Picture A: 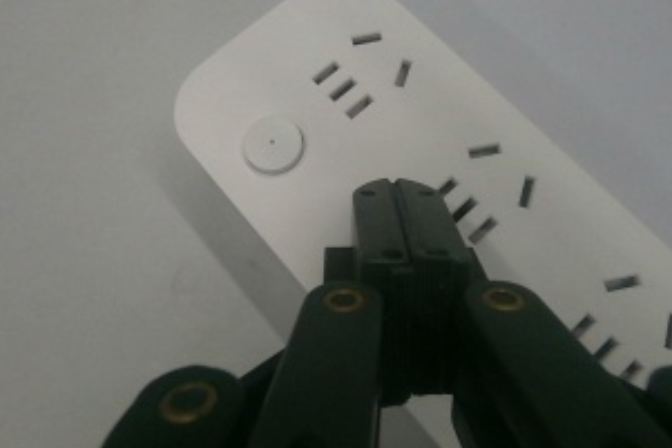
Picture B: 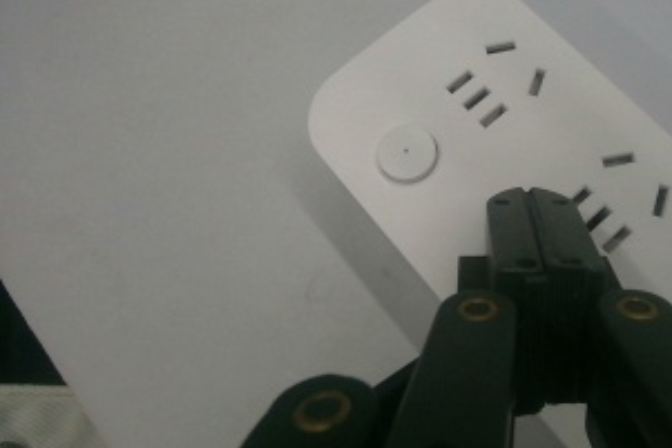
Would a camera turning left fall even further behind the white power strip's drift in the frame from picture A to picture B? Yes.
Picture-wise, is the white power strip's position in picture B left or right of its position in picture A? Right.
